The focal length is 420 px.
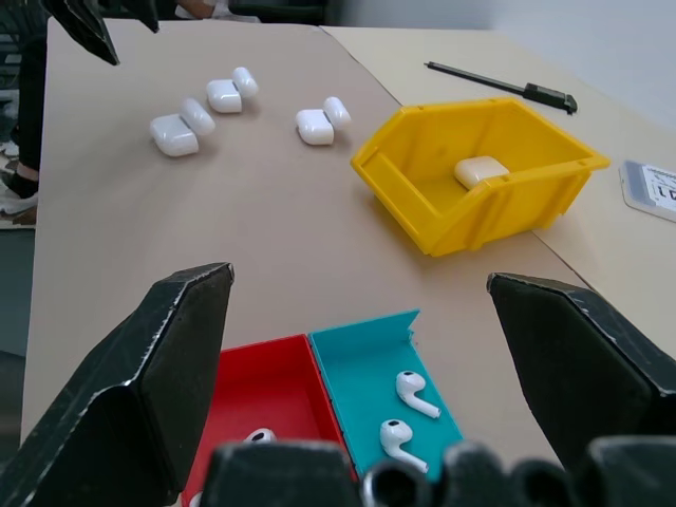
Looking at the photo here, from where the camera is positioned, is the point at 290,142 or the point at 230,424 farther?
the point at 290,142

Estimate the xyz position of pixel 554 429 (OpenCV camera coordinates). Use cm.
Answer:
(4.0, 3.2, 7.5)

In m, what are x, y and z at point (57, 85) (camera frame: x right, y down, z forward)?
(-0.295, -0.179, 0.444)

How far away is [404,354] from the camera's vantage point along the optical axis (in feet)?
0.858

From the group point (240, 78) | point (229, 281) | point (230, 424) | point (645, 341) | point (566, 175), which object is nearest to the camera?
point (645, 341)

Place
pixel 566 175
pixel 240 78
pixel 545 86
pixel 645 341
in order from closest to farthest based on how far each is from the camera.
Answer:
pixel 645 341 → pixel 566 175 → pixel 240 78 → pixel 545 86

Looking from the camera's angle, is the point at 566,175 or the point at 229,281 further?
the point at 566,175

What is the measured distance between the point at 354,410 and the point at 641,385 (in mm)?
188

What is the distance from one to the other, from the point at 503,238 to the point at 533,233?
0.036 m

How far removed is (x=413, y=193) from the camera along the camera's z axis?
0.317 metres

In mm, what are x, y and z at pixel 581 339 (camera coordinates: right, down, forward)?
(41, 14, 68)

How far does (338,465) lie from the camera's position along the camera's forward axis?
0.156 feet

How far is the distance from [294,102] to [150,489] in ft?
1.575

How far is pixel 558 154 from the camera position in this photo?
36.2cm

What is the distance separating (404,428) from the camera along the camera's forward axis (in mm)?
219

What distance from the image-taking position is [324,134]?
421 millimetres

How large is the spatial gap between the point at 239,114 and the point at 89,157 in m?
0.158

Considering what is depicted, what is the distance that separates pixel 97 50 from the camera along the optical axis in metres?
0.290

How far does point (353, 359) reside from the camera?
25.3 centimetres

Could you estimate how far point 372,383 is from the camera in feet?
0.797

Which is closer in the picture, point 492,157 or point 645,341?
point 645,341

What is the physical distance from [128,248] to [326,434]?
19.2 cm

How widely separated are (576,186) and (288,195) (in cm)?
24.4
